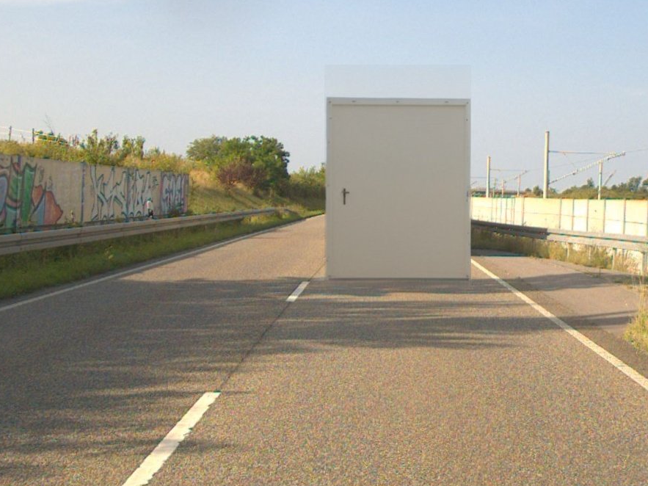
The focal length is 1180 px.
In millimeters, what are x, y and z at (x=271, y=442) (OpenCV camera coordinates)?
(-323, 1170, 7389)

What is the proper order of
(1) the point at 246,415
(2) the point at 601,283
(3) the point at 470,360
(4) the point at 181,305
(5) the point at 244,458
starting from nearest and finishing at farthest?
1. (5) the point at 244,458
2. (1) the point at 246,415
3. (3) the point at 470,360
4. (4) the point at 181,305
5. (2) the point at 601,283

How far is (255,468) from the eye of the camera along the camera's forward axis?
6721 mm

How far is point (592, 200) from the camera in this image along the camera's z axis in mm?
64239

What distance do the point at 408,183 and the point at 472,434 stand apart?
25.4m

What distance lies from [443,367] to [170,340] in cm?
318

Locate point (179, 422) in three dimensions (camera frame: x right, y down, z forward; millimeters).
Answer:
(-950, 1127, 7958)

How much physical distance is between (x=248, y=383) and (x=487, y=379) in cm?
197

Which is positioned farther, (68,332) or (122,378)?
(68,332)

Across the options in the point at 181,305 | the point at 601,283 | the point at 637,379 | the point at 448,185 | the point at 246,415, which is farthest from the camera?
the point at 448,185

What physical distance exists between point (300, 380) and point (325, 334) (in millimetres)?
3140

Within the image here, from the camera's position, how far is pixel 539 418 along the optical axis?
8.14 m

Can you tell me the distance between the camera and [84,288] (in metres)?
18.6

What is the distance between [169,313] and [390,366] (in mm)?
5165

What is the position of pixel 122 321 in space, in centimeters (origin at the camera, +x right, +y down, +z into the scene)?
(-235, 87, 1411)

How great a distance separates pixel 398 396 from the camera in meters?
9.04

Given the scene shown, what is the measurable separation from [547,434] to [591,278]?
13.0 meters

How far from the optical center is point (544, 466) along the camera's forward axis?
6.66 m

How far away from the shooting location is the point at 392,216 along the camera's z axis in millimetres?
33734

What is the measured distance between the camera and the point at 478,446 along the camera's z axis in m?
7.27

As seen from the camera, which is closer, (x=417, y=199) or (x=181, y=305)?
(x=181, y=305)

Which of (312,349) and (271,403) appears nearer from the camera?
(271,403)

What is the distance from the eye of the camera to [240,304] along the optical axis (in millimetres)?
16040
